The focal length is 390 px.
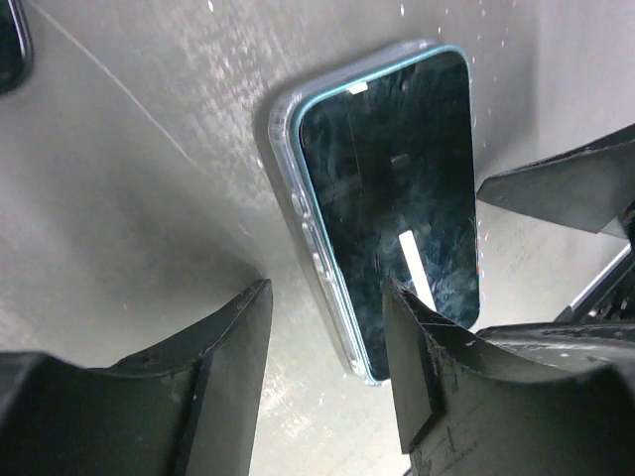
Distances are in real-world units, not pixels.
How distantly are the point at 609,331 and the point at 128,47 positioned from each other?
15.9 centimetres

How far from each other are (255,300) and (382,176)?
0.211 feet

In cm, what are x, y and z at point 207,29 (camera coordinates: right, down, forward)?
(-3.3, -6.0, 10.9)

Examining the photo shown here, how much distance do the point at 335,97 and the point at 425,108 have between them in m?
0.04

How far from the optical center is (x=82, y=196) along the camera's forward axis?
10.7 cm

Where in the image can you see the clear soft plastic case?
(283, 139)

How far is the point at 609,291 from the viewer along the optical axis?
340 millimetres

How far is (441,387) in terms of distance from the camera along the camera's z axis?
7.1 cm

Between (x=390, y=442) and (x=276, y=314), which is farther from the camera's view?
(x=390, y=442)

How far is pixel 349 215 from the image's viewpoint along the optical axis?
14.3 centimetres

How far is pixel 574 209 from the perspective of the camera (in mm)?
185

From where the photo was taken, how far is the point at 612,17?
0.21 meters

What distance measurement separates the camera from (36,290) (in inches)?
4.30

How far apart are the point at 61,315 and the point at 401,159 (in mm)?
123

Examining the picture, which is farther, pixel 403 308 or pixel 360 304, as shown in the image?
pixel 360 304

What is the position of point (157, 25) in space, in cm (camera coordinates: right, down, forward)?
(-4.4, -5.7, 10.3)

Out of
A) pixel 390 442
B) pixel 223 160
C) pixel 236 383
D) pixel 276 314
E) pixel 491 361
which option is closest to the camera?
pixel 491 361

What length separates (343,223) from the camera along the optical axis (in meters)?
0.14
